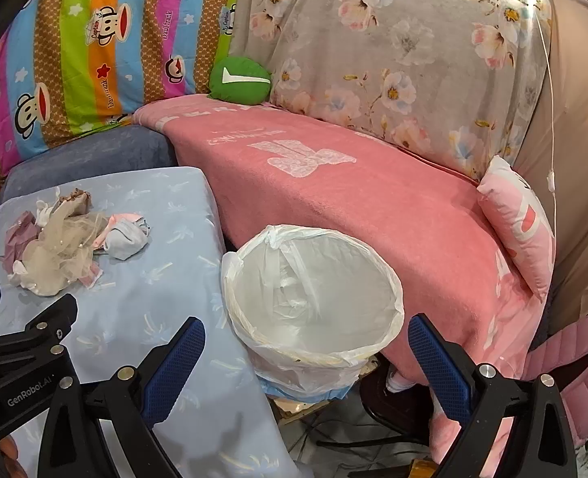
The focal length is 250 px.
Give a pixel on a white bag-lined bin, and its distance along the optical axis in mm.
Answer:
[314,293], 483 mm

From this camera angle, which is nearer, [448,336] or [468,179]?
[448,336]

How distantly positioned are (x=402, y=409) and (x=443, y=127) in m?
0.93

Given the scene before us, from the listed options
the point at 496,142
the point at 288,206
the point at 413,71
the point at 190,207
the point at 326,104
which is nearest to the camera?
the point at 190,207

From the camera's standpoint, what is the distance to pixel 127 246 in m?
0.30

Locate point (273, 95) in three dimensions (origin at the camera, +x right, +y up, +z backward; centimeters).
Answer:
(-12.1, 78.7, -121.9)

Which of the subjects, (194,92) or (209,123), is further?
(194,92)

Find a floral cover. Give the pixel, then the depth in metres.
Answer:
(408, 59), 0.708 metres

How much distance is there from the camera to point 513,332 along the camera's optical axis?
0.46 m

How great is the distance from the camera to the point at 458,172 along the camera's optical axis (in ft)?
2.62

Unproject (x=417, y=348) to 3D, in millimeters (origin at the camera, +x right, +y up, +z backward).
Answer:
(54, -48, -94)

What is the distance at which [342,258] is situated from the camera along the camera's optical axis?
1.417 ft

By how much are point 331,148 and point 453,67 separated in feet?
1.93

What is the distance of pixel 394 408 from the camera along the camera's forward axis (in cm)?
43.4

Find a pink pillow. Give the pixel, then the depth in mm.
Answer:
(520, 229), 438 mm

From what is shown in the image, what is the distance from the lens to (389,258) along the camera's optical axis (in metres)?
0.39

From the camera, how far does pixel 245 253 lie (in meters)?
0.35

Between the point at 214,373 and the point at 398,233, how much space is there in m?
0.36

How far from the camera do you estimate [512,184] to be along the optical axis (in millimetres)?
468

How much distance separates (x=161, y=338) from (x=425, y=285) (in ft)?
1.26
